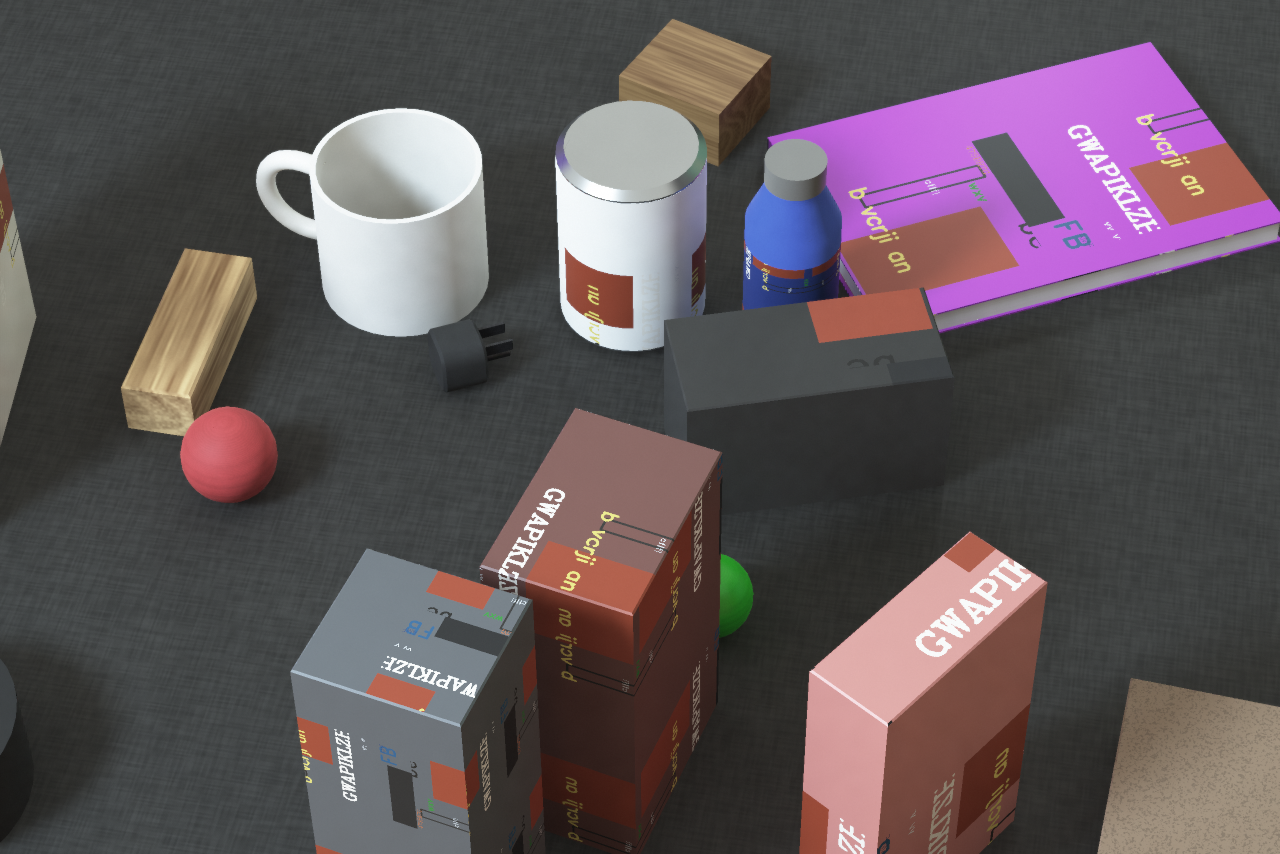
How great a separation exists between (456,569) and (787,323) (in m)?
0.195

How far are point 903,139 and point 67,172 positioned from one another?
449 millimetres

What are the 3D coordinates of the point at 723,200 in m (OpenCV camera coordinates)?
(0.044, -0.120, 1.590)

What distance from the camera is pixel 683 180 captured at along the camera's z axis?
4.723 feet

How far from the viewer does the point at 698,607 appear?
4.174ft

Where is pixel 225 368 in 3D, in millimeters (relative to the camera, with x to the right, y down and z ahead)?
(-208, -29, 1502)

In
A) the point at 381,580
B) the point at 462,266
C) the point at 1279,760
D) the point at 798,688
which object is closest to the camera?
the point at 381,580

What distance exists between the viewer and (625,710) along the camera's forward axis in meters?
1.222

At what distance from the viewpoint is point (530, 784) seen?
1.211 m

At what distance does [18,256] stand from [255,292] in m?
0.122

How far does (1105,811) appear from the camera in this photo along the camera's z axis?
126.4 centimetres

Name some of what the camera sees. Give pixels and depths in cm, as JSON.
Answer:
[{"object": "ball", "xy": [229, 454], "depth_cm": 141.1}, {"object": "mug", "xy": [393, 255], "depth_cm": 148.0}]

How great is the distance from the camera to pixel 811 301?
4.682 ft

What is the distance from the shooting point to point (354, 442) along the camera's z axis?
147.0 centimetres

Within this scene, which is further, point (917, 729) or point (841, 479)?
point (841, 479)

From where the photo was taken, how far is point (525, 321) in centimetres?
152.8

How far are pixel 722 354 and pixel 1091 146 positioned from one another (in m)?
0.302

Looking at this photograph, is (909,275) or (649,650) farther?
(909,275)
